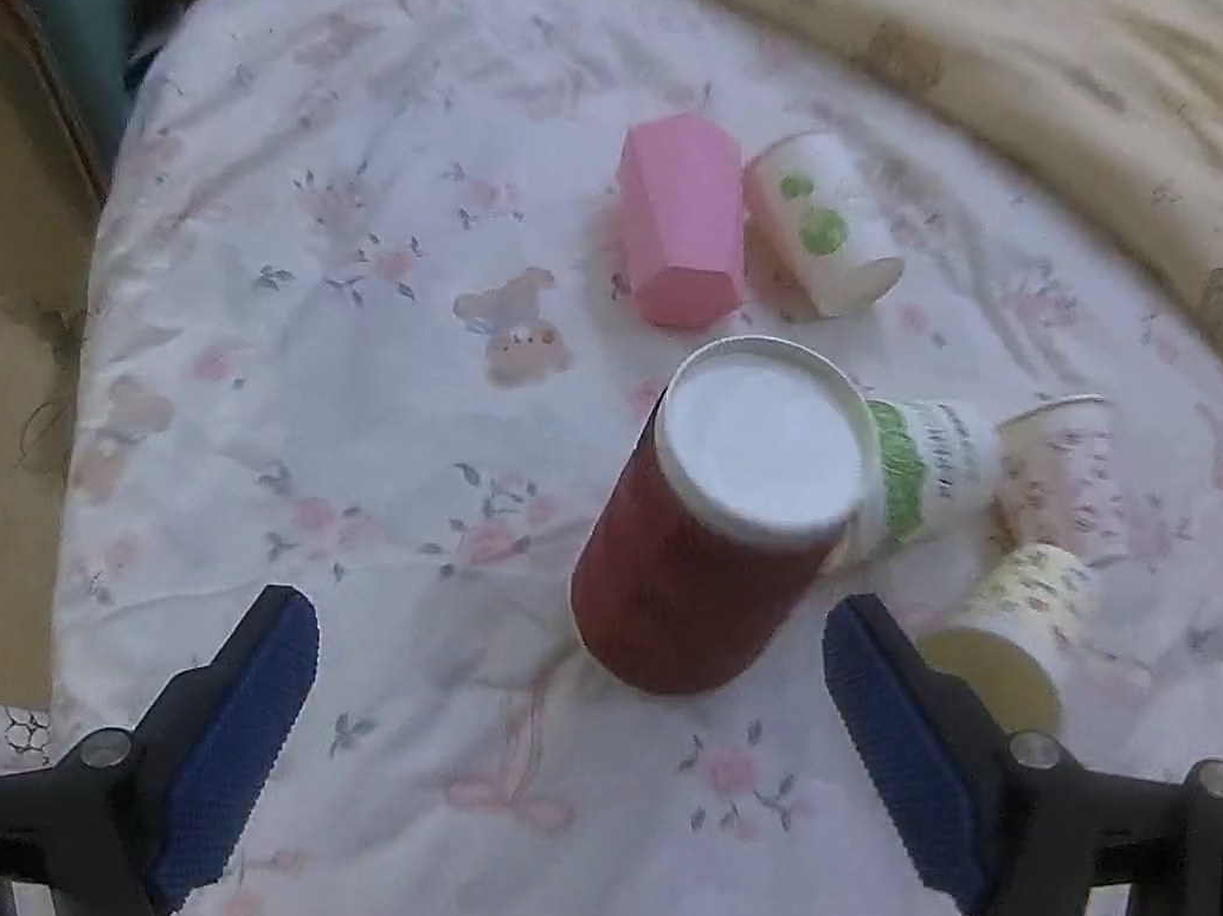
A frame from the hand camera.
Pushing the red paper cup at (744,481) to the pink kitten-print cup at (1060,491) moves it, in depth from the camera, farther
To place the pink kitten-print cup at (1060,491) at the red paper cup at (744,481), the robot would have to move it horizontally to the left in the image.
